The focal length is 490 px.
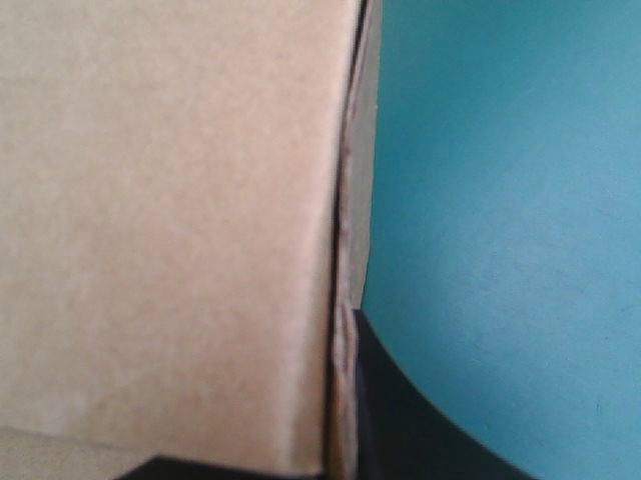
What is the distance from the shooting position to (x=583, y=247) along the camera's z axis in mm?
227

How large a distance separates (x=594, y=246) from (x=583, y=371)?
55 millimetres

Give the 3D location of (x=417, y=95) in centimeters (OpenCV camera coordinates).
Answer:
(5.3, -6.5, 26.7)

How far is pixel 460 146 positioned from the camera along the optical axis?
25.4 centimetres

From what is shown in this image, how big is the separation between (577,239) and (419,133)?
0.301 feet

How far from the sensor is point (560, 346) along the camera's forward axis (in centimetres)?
22.0

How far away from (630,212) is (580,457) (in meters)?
0.109

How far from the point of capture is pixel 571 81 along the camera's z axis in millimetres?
247

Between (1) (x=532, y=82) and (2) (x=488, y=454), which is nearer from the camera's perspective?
(2) (x=488, y=454)

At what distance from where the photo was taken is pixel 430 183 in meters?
0.255

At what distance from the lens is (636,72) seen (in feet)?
0.789

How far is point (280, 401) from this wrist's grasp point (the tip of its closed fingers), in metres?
0.056

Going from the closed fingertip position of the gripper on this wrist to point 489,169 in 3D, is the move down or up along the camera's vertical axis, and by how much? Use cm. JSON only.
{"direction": "up", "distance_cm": 5.6}

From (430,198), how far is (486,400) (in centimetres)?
9.8

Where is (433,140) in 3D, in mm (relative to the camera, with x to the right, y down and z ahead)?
(60, -40, 260)

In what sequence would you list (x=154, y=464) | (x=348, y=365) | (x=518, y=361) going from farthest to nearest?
(x=518, y=361) → (x=348, y=365) → (x=154, y=464)

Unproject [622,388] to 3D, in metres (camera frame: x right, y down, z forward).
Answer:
(0.128, 0.073, 0.210)

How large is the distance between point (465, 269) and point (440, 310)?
23mm

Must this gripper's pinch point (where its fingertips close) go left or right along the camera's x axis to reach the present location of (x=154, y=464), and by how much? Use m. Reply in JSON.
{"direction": "left", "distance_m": 0.021}

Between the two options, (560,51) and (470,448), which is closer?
(470,448)

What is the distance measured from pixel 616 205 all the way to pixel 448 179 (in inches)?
2.97

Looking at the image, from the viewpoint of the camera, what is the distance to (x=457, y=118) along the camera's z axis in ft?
0.847

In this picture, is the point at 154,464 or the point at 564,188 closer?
the point at 154,464

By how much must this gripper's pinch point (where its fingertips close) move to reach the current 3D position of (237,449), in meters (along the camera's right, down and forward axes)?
(-0.012, -0.002, -0.057)

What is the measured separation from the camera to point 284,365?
0.070 metres

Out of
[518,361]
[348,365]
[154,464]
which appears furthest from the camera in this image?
[518,361]

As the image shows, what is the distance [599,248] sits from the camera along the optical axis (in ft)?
0.739
